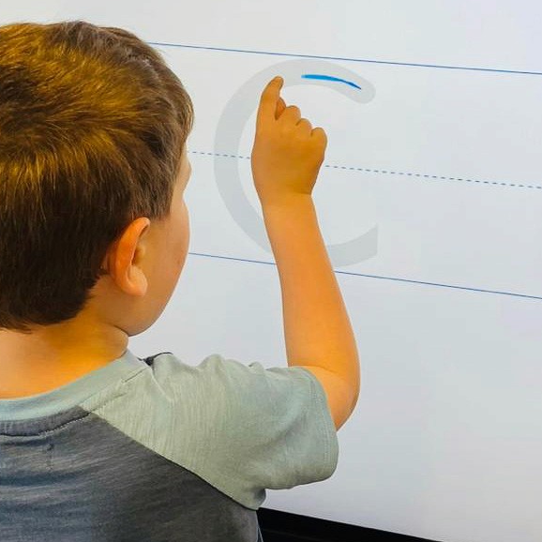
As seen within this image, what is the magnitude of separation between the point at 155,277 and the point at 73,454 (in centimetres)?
11

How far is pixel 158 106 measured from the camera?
0.49 metres

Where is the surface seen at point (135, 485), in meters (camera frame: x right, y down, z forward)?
(-0.07, 0.11, 0.50)

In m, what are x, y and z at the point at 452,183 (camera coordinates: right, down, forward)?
(0.13, -0.06, 0.69)

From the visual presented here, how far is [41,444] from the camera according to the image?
498mm

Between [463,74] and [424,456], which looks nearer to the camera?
[463,74]

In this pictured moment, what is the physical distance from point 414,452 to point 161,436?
0.35 m

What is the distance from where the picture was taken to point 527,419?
2.45 feet

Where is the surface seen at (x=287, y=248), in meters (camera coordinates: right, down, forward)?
(0.01, -0.01, 0.61)

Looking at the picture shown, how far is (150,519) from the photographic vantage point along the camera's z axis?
0.51 metres

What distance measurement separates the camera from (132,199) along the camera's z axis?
0.48 meters

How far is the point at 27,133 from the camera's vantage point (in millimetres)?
448

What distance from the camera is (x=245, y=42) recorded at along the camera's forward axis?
71 centimetres

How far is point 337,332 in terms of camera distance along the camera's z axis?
601mm

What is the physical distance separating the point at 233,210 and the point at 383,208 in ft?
0.41

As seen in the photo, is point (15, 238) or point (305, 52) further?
point (305, 52)

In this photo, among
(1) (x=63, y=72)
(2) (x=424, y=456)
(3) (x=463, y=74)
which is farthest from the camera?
(2) (x=424, y=456)

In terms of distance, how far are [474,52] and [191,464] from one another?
1.13ft

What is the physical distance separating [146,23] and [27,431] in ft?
1.17

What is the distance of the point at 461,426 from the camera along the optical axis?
30.2 inches

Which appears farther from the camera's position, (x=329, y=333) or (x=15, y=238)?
(x=329, y=333)

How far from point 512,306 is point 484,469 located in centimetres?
15

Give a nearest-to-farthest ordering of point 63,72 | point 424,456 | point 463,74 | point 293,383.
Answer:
1. point 63,72
2. point 293,383
3. point 463,74
4. point 424,456
